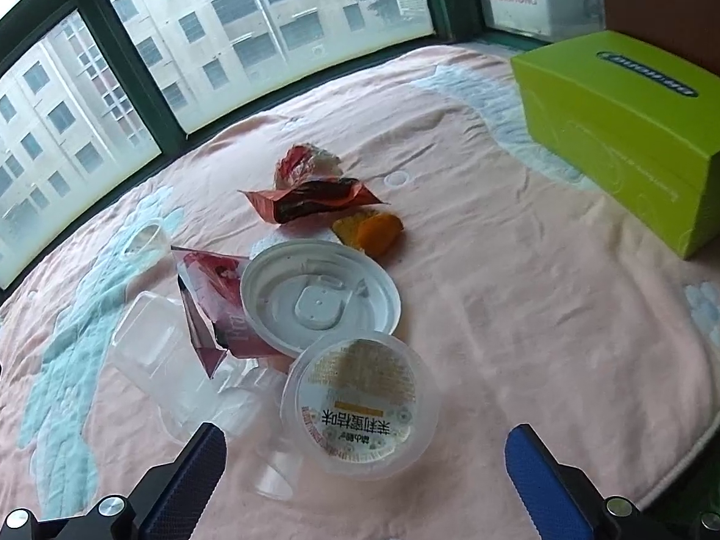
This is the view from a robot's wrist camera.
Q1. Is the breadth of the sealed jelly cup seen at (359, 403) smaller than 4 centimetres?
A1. no

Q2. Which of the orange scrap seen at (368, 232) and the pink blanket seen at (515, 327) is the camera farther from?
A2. the orange scrap

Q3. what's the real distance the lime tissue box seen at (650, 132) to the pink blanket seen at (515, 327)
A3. 15.7 centimetres

